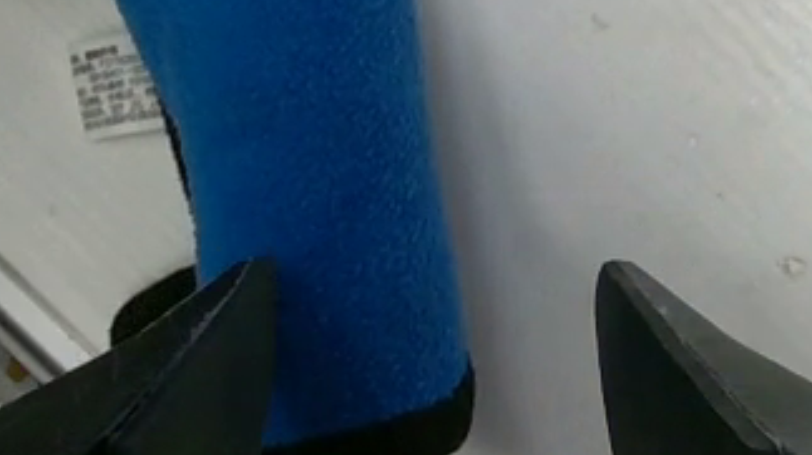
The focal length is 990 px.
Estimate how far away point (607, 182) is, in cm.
18.9
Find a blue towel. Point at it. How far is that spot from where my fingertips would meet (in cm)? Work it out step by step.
Where the fingertips would meet: pixel (433, 285), depth ≈ 14.9 cm
Blue towel: pixel (287, 49), depth ≈ 16.4 cm
Ahead = object depth - fingertip depth = 16.4 - 14.9 = 1.5 cm
Right of the fingertips ≈ -2.4 cm
Down from the fingertips ≈ -3.7 cm
Straight-line distance = √(ahead² + right² + down²) = √(1.5² + (-2.4)² + (-3.7)²) = 4.7 cm
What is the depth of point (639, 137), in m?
0.187
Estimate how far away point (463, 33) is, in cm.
19.2
